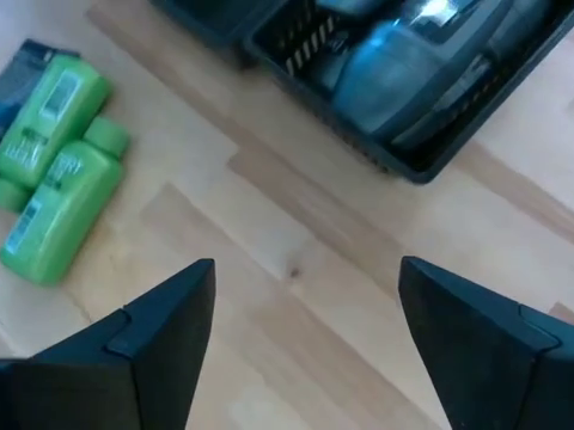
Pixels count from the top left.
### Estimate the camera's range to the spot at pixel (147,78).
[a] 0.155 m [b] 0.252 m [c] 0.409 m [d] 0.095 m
[b]

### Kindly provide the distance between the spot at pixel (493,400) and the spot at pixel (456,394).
0.012 m.

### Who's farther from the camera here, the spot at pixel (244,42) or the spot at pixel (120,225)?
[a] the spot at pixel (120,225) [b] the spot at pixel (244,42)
[a]

